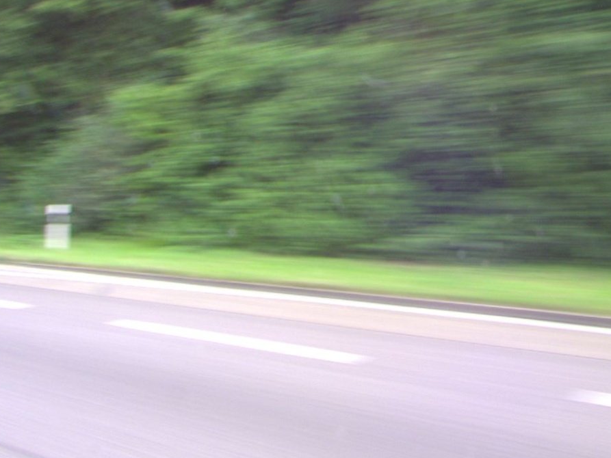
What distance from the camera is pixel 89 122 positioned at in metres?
19.8

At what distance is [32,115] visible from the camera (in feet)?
79.1

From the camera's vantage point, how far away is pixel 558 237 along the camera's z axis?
1069 centimetres

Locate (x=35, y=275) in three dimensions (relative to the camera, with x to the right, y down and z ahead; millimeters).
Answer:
(-5034, 817, 14239)

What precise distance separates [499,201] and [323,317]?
13.3ft

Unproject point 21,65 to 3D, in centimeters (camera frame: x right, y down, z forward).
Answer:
(-846, -482, 2236)

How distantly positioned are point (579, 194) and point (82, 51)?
18469mm

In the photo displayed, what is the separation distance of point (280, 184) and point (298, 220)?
1020mm

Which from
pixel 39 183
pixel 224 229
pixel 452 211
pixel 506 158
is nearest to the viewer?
pixel 506 158

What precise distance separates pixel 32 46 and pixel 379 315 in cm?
1787

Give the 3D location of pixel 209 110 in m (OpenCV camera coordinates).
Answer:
(-2.23, -2.77, 16.87)

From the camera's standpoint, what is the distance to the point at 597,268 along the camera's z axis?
9819 millimetres

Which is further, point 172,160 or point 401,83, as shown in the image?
point 172,160

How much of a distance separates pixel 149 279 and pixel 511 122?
7.09 meters

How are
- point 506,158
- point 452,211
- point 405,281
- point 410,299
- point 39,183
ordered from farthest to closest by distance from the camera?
point 39,183 → point 452,211 → point 506,158 → point 405,281 → point 410,299

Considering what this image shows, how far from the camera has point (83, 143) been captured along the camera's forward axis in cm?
2032

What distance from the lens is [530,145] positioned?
474 inches

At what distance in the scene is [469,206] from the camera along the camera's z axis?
11.7 m

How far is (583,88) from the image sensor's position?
1073cm

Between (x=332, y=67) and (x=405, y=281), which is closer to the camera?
(x=405, y=281)

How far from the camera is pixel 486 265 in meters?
10.9

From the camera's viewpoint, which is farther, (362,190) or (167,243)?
(167,243)

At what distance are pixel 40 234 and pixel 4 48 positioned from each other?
5.83 metres
